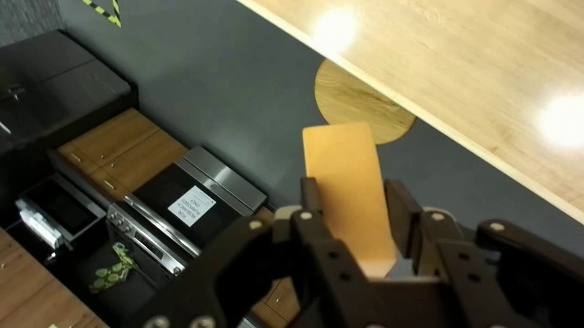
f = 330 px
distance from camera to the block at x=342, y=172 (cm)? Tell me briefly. From the viewpoint of this photo, the block at x=342, y=172 is 17.1 centimeters away.
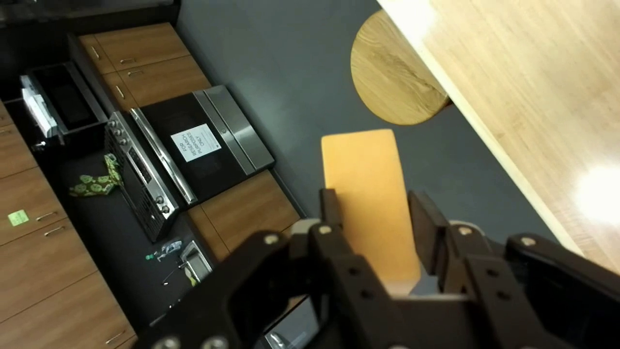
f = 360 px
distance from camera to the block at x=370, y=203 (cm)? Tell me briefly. From the viewpoint of this photo, the block at x=370, y=203 is 16.6 centimeters away.
